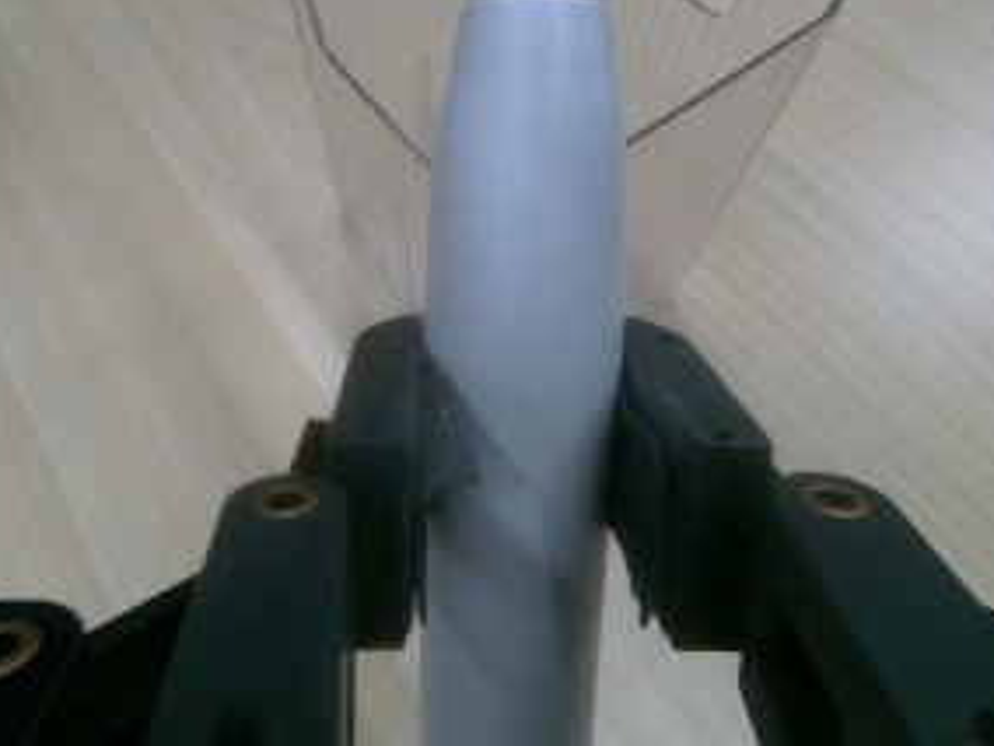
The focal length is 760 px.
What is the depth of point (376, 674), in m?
0.201
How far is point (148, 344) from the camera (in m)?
0.252
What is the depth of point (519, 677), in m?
0.093
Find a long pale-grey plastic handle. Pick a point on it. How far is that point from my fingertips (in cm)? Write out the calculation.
Where the fingertips would meet: pixel (502, 384), depth ≈ 11.2 cm
Long pale-grey plastic handle: pixel (519, 257), depth ≈ 8.3 cm
Forward = object depth − fingertip depth = 8.3 − 11.2 = -2.9 cm
Right of the fingertips ≈ 0.0 cm
Down from the fingertips ≈ -1.6 cm
Straight-line distance = √(forward² + right² + down²) = √((-2.9)² + 0.0² + (-1.6)²) = 3.3 cm
